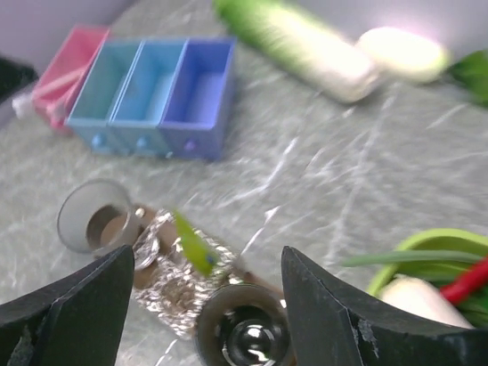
Along where the gripper points, the separation between its tips and the green basket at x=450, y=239 is 11.9 centimeters.
Relative to the end effector, the green basket falls on the right.
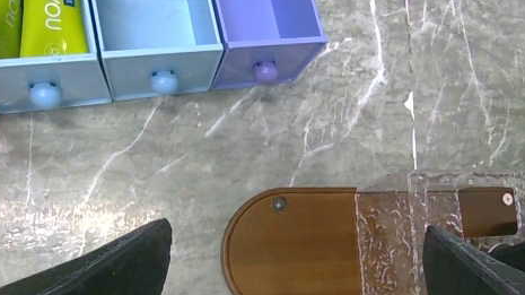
Along where the gripper points, the separation between its tips and the compartment box at x=271, y=28 is 26.5 centimeters.
Relative to the end effector, the compartment box at x=271, y=28 falls on the left.
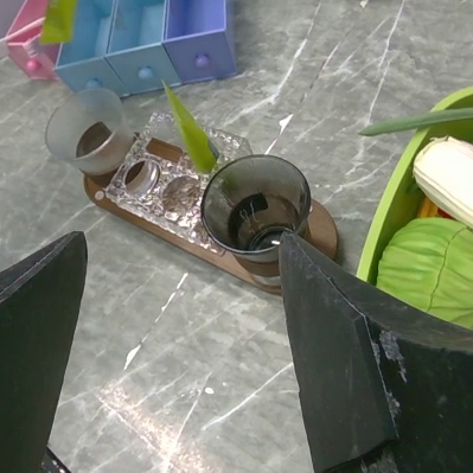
Along where the gripper points, the separation between its tips and the green basket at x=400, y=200 is 15.5 centimeters.
Relative to the end effector, the green basket falls on the right.
